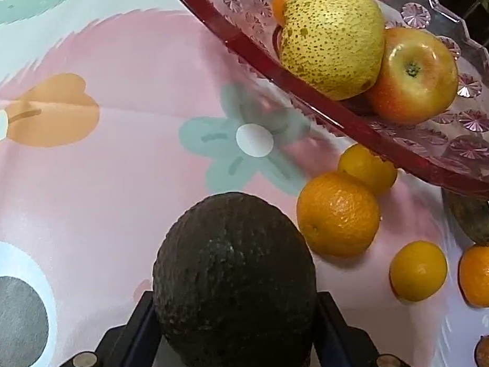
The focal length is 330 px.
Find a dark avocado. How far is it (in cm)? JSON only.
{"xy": [234, 304], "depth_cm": 8.7}
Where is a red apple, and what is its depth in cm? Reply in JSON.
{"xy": [414, 73], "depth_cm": 15.9}
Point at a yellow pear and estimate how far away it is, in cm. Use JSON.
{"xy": [330, 38], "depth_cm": 14.2}
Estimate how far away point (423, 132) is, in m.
0.189
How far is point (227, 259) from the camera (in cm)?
8.8
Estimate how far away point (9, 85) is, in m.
0.143
